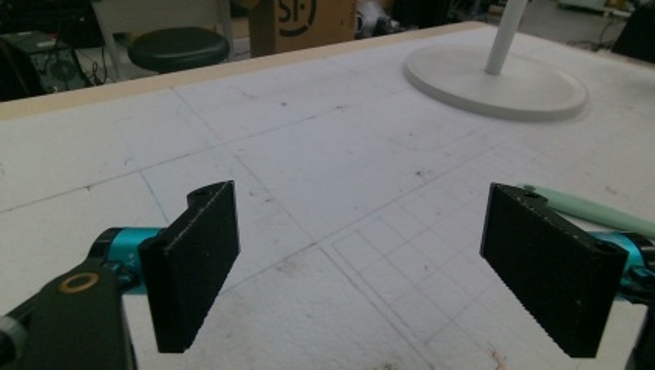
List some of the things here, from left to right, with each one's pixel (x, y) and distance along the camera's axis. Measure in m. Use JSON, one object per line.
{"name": "black stool", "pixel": [172, 50], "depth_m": 1.024}
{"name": "cardboard box", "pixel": [274, 25], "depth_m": 1.637}
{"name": "white round stand base", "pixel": [526, 88], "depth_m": 0.385}
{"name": "green pen", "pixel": [563, 202], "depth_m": 0.234}

